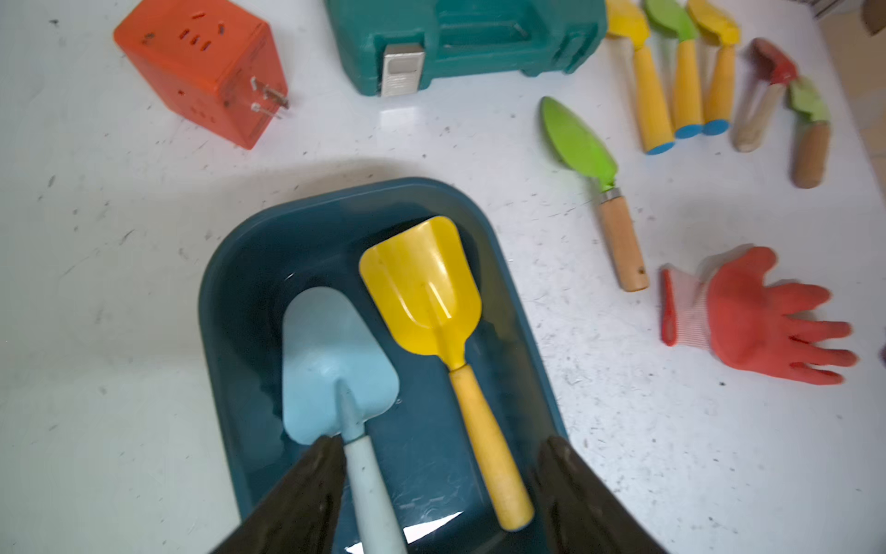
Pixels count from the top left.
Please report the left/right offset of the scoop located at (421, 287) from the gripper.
Left: 0.014 m
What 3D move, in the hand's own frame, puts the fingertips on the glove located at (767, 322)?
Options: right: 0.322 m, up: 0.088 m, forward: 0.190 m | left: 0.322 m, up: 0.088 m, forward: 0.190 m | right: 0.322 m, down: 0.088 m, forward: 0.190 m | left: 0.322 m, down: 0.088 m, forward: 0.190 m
right: 0.322 m, down: 0.088 m, forward: 0.190 m
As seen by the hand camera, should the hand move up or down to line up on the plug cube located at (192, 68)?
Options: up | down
up
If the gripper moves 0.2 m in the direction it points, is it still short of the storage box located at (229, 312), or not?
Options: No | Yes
No
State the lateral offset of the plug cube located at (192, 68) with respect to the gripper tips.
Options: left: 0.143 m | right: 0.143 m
left: 0.143 m
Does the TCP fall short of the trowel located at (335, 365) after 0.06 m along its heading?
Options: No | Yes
Yes
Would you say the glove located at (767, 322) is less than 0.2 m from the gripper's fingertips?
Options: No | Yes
No
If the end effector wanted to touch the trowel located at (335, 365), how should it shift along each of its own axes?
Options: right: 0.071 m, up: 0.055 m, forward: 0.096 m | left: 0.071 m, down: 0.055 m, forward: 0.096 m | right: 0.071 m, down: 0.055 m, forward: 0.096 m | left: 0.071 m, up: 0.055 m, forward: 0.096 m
left: 0.071 m, down: 0.055 m, forward: 0.096 m
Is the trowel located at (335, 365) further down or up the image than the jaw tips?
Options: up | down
up
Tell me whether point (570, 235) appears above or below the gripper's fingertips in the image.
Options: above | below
above
